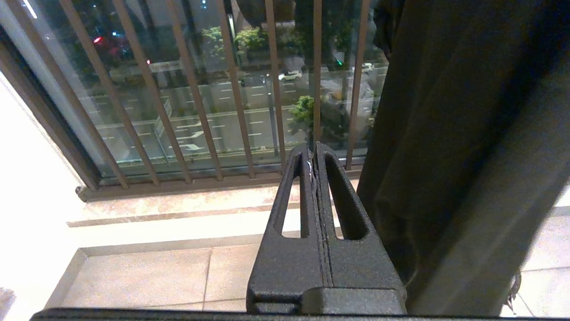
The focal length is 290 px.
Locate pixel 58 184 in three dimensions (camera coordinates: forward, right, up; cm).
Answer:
(106.5, -83.2, -7.8)

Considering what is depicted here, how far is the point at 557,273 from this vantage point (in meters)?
1.075

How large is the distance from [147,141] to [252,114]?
403 mm

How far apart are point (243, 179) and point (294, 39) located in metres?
0.552

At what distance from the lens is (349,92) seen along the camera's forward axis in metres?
0.939

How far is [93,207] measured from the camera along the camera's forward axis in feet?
3.797

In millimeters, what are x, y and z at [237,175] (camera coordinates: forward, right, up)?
(1147, -185, -49)

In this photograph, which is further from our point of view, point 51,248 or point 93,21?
point 51,248

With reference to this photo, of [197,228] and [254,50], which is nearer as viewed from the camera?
[254,50]

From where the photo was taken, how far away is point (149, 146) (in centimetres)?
106.5

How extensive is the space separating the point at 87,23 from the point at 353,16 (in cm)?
70.9

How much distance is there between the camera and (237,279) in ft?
3.833

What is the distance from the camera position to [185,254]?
1.263 meters

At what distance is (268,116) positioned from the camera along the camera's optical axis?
982 millimetres

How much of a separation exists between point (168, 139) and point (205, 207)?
0.287 meters

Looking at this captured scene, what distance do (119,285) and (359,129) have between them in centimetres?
115.1

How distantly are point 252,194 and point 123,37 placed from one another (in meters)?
0.658

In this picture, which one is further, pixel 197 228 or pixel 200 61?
pixel 197 228

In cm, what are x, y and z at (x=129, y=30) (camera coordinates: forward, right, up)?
(77.5, -41.4, 35.6)

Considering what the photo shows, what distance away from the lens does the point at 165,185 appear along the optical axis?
1.147 m

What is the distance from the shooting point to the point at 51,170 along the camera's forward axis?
1031 mm
